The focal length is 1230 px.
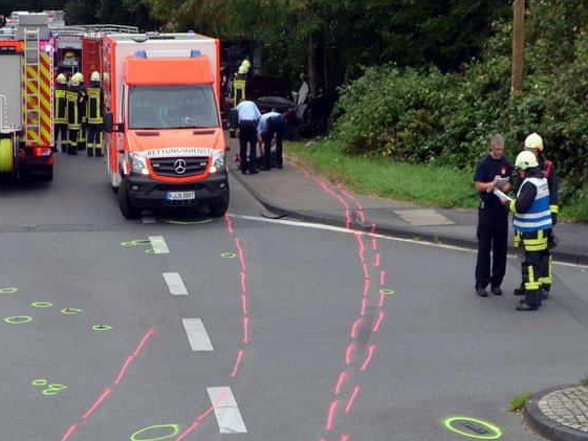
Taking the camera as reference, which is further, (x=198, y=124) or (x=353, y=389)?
(x=198, y=124)

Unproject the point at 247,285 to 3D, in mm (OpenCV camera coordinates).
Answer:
(-576, 811, 15373)

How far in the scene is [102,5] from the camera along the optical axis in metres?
68.5

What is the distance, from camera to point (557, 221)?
64.4ft

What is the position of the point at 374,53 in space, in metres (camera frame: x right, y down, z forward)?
(2.25, -4.65, 34.62)

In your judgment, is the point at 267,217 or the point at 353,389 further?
the point at 267,217

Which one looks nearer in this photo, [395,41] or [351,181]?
[351,181]

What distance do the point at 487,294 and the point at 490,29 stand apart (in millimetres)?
17449

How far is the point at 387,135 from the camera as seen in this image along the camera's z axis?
2628 cm

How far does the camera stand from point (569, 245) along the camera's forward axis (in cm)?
1768

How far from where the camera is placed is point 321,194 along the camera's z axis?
22.5 meters

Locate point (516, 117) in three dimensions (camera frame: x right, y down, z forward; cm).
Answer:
(394, -182, 2206)

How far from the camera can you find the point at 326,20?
3447 cm

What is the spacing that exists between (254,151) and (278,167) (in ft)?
3.07

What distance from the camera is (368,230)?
1944 centimetres

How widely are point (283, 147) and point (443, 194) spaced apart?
940 centimetres

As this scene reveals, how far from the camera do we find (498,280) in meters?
14.9

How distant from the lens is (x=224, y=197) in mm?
20160

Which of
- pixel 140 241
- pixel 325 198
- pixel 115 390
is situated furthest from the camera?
pixel 325 198

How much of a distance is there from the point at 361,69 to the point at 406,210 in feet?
49.2

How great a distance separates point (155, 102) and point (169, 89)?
0.33 meters

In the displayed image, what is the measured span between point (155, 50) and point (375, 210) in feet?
15.4

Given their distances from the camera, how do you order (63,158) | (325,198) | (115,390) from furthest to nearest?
(63,158) → (325,198) → (115,390)
